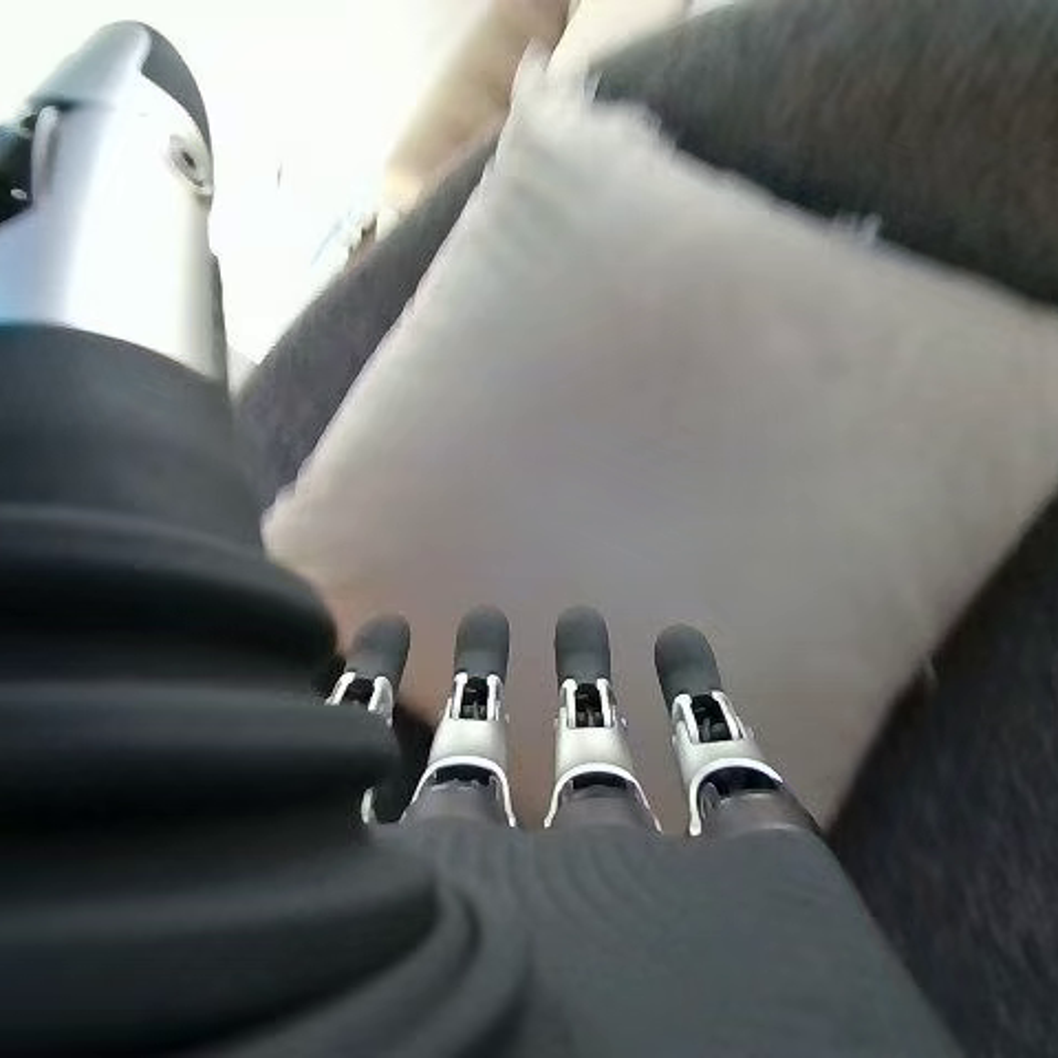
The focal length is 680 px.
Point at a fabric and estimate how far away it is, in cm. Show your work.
Position in the image: (721, 417)
Endpoints: (405, 322), (937, 639)
Size in the image = √((937 - 405)² + (639 - 322)²) = 619 px
Actual size ≈ 33.1 cm
Distance = focal length · actual size / size in the image = 680 · 33.1 / 619 = 36.4 cm
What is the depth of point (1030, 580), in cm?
33.9
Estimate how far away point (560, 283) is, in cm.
38.1
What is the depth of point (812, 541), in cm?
33.6
